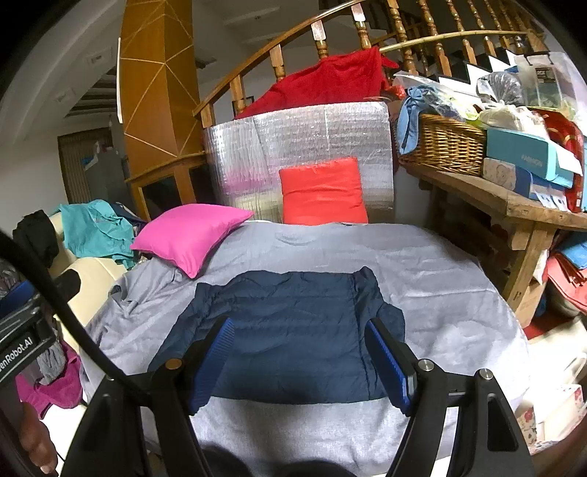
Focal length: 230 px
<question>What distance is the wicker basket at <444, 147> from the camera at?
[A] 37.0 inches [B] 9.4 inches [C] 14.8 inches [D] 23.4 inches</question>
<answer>[D]</answer>
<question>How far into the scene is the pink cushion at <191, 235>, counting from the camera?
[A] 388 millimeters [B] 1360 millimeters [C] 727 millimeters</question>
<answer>[C]</answer>
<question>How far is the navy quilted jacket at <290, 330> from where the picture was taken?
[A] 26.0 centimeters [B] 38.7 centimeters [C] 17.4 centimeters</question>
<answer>[B]</answer>
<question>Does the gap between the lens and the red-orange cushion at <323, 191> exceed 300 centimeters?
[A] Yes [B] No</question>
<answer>[B]</answer>
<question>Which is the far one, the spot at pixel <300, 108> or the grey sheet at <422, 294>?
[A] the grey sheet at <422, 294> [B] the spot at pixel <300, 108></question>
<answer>[B]</answer>
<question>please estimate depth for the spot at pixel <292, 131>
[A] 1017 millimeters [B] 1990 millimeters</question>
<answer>[A]</answer>
